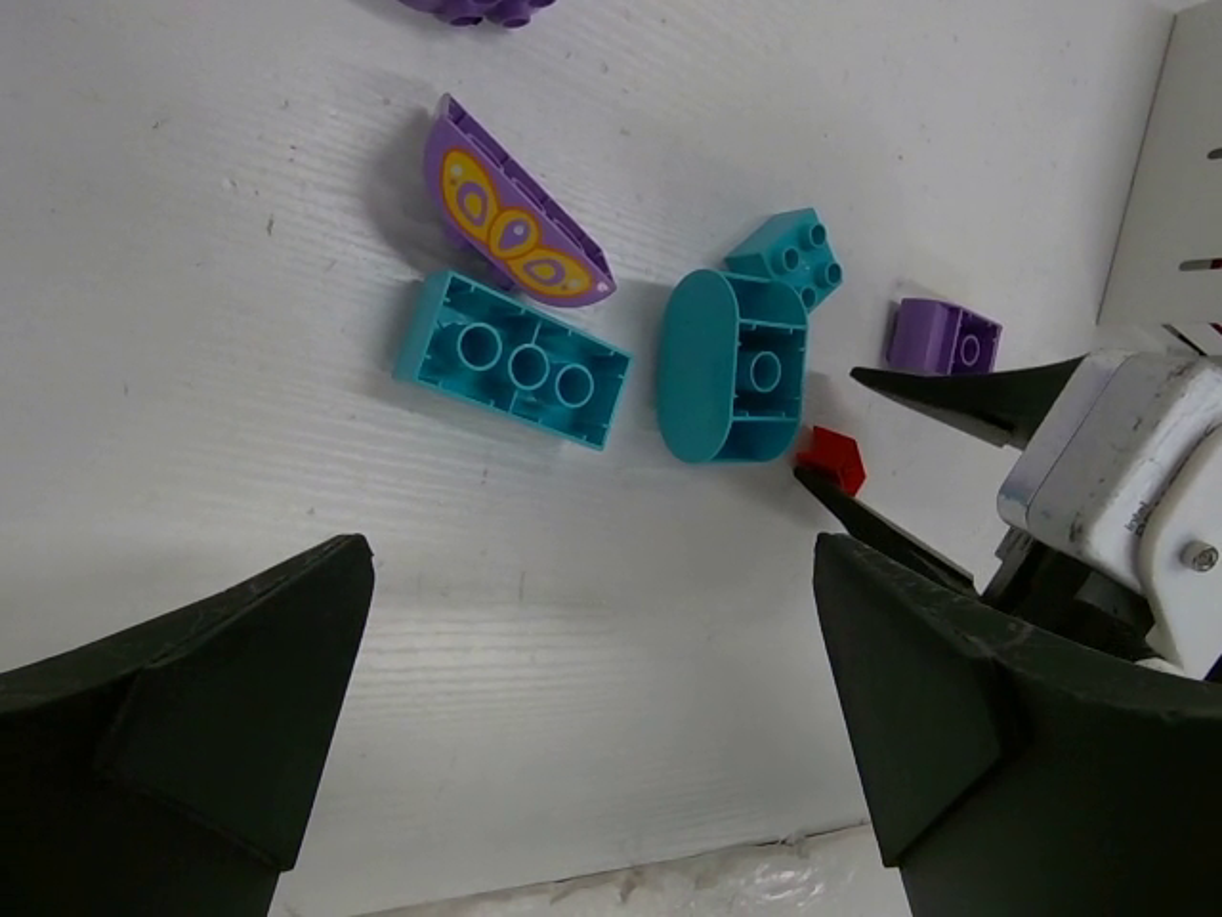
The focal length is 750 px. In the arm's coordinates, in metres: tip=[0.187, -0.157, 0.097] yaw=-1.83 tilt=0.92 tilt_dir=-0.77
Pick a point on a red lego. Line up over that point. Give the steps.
Red lego: pixel (833, 453)
Spot straight below the gripper: (432, 493)
Gap right in the image ~ 0.168 m
Gap up in the image ~ 0.003 m
Image right, in the arm's axes = (cos(yaw), sin(yaw)) = (cos(-1.83), sin(-1.83)) = (-0.256, -0.967)
Image up, in the arm's axes = (-sin(yaw), cos(yaw)) = (0.967, -0.256)
Move = gap right * image right + gap up * image up = 0.168 * (-0.256, -0.967) + 0.003 * (0.967, -0.256) = (-0.040, -0.163) m
New position = tip + move = (0.187, -0.157) + (-0.040, -0.163) = (0.147, -0.320) m
Length of the move = sqrt((-0.040)**2 + (-0.163)**2) = 0.168 m
Lined up already (within 0.02 m)? 0.168 >= 0.02, so no
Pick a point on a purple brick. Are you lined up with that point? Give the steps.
Purple brick: pixel (940, 339)
Spot straight below the gripper: (432, 493)
Gap right in the image ~ 0.217 m
Gap up in the image ~ 0.050 m
Image right, in the arm's axes = (cos(yaw), sin(yaw)) = (cos(-1.83), sin(-1.83)) = (-0.256, -0.967)
Image up, in the arm's axes = (-sin(yaw), cos(yaw)) = (0.967, -0.256)
Move = gap right * image right + gap up * image up = 0.217 * (-0.256, -0.967) + 0.050 * (0.967, -0.256) = (-0.007, -0.223) m
New position = tip + move = (0.187, -0.157) + (-0.007, -0.223) = (0.180, -0.380) m
Length of the move = sqrt((-0.007)**2 + (-0.223)**2) = 0.223 m
Lined up (within 0.02 m)? 0.223 >= 0.02, so no
